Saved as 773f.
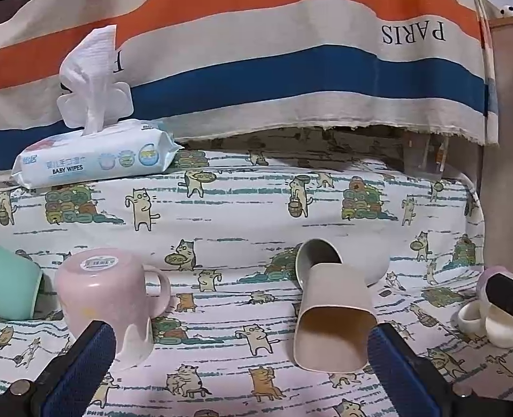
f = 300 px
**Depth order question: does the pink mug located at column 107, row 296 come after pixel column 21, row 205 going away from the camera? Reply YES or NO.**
NO

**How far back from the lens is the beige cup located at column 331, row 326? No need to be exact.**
11 inches

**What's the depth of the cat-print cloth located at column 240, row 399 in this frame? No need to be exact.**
8 inches

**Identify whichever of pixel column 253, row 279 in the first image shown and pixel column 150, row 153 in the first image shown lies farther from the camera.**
pixel column 253, row 279 in the first image shown

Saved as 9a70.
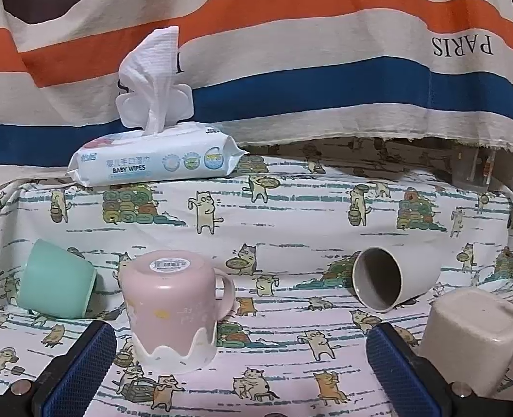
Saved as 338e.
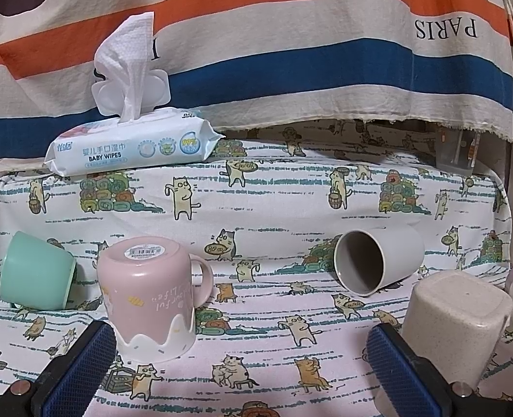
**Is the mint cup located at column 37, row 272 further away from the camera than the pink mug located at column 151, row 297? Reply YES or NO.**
YES

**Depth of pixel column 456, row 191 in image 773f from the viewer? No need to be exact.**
18 inches

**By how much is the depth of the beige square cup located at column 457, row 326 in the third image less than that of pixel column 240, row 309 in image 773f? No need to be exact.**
8 inches

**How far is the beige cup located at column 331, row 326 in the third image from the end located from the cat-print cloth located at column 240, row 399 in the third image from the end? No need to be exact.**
5 inches

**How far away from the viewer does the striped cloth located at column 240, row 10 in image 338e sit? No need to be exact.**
14 inches

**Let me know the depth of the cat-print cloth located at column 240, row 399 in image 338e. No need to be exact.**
7 inches

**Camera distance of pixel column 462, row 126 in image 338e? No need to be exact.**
14 inches

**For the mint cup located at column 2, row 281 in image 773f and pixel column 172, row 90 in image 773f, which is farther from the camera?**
pixel column 172, row 90 in image 773f

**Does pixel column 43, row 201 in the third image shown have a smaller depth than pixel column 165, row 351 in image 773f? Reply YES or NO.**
NO

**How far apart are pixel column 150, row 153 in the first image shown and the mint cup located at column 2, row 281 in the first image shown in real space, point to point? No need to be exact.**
9 inches

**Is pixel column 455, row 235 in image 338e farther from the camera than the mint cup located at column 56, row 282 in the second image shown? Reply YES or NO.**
YES

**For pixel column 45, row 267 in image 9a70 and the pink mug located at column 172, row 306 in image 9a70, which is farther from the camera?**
pixel column 45, row 267 in image 9a70

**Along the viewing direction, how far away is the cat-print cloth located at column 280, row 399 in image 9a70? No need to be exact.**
8 inches

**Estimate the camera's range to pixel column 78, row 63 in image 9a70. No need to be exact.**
13 inches

